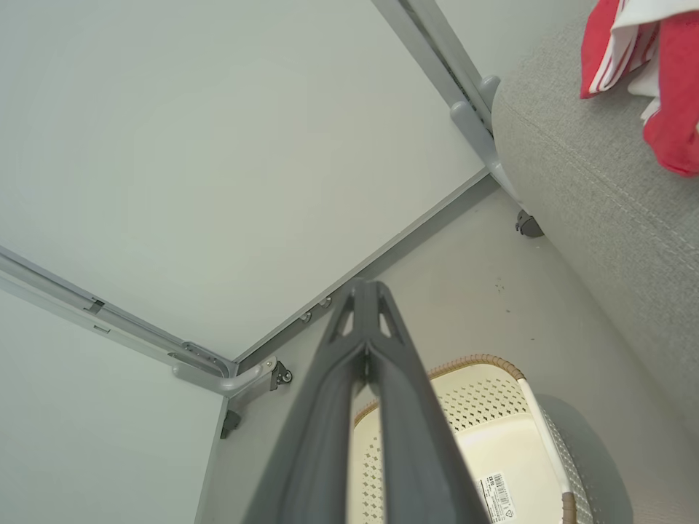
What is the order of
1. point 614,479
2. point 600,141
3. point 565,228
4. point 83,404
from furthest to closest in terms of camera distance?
point 83,404
point 614,479
point 565,228
point 600,141

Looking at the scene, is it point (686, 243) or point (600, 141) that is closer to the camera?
point (686, 243)

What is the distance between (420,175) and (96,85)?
652mm

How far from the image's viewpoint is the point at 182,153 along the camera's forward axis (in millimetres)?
729

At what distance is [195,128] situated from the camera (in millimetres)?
702

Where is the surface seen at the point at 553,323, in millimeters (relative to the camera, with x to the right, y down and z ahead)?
(322, 97, 557)

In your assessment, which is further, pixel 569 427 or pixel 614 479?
pixel 569 427

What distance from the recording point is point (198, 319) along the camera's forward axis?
1.019m

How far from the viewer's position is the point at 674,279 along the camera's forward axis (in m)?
0.200

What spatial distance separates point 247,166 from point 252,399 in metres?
0.706

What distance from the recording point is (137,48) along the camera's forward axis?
612 millimetres

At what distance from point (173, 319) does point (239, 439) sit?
389 millimetres

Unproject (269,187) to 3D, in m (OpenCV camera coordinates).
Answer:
(-0.177, -0.164, 0.786)

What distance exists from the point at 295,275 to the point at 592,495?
2.371 feet

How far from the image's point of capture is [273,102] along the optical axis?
68.1cm

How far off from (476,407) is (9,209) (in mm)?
1033

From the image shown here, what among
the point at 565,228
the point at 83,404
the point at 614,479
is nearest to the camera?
the point at 565,228

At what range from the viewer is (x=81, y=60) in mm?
616

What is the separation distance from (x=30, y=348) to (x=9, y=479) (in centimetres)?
25.5

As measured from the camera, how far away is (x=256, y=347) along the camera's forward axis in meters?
1.108

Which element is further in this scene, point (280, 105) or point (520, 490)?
point (280, 105)

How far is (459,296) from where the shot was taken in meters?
0.730

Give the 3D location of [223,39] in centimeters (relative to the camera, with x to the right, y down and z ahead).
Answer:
(-21.9, -38.8, 61.4)
